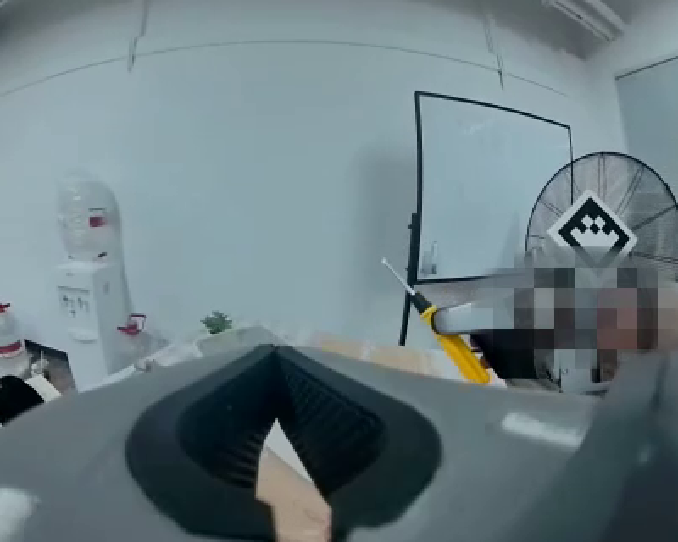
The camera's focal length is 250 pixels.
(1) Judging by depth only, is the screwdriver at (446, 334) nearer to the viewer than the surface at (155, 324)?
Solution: yes
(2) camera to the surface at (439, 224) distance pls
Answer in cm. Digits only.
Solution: 116.4
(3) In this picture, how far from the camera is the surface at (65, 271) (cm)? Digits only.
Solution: 84.7
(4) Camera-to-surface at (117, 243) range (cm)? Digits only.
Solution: 109.7
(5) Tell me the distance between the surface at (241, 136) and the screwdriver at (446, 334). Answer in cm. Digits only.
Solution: 129.6
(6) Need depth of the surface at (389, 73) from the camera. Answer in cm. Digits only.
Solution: 121.1
